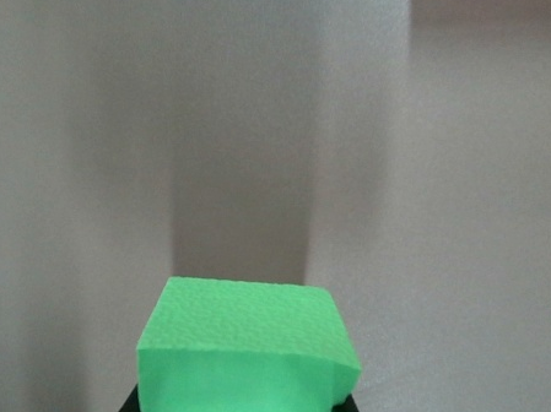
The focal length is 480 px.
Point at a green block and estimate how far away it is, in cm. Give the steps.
Position in the image: (247, 362)
Endpoints: (141, 398), (339, 403)
Size in the image = sqrt((339 - 141)^2 + (403 - 398)^2) = 198 px
True size ≈ 5.4 cm
Depth = focal length * true size / size in the image = 480 * 5.4 / 198 = 13.1 cm
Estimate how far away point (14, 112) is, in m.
0.226
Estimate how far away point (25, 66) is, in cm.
22.2
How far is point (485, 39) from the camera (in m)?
0.205
